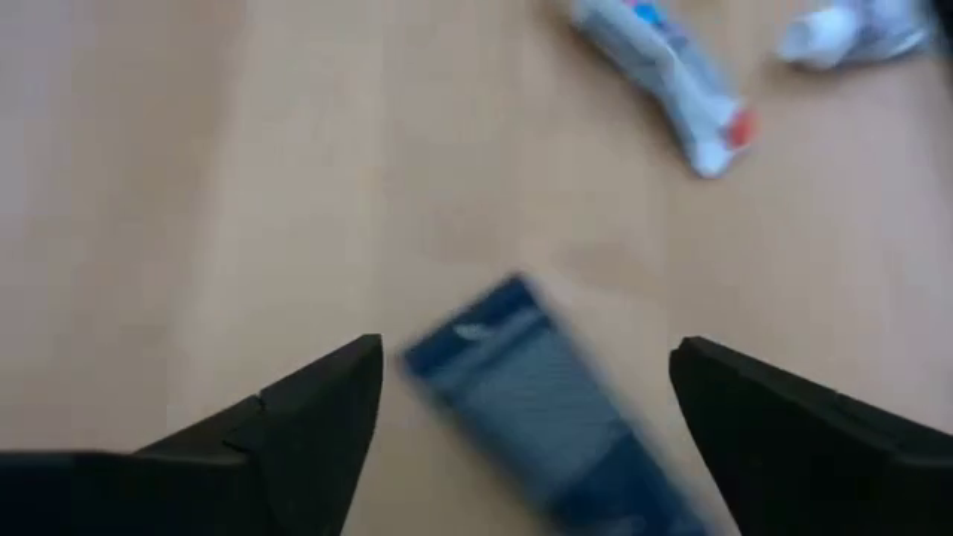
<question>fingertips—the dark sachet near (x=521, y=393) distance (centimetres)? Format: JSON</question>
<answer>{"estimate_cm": 3.1}</answer>
